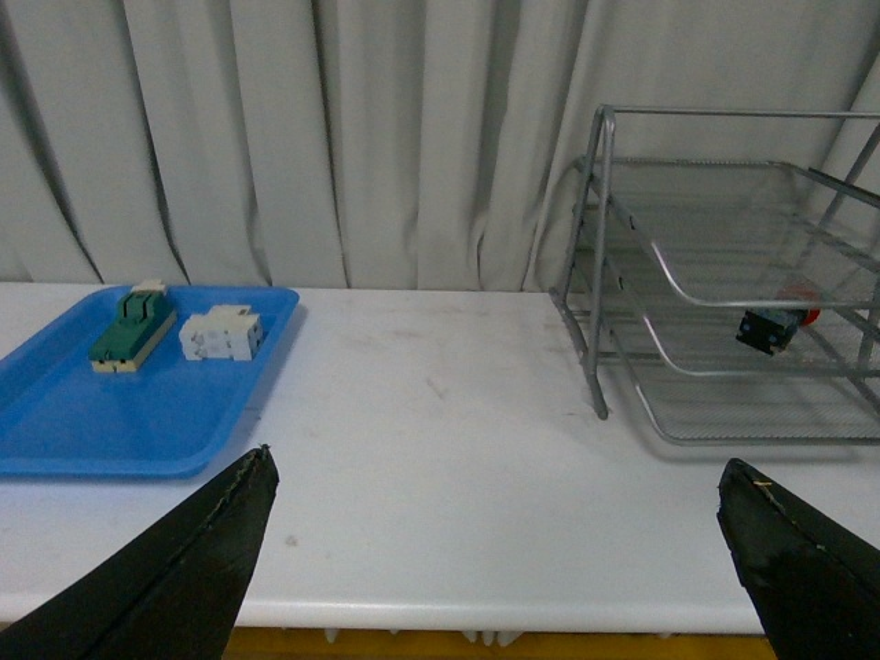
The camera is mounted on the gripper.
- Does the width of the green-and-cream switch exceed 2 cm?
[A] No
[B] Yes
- [B] Yes
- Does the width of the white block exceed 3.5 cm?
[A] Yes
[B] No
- [A] Yes
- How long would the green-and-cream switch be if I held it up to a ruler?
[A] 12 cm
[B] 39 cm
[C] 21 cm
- [A] 12 cm
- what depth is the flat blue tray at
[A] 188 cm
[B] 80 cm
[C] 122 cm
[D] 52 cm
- [D] 52 cm
